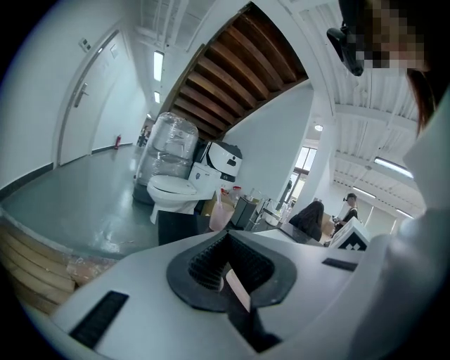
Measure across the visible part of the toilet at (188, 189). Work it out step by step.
Real size ≈ 66.3 cm
Opposite edges: (154, 201), (219, 179)
Size in the image = √((219 - 154)² + (201 - 179)²) = 69 px
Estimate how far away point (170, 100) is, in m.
1.492
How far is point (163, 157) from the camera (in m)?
1.051
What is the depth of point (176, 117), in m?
1.025
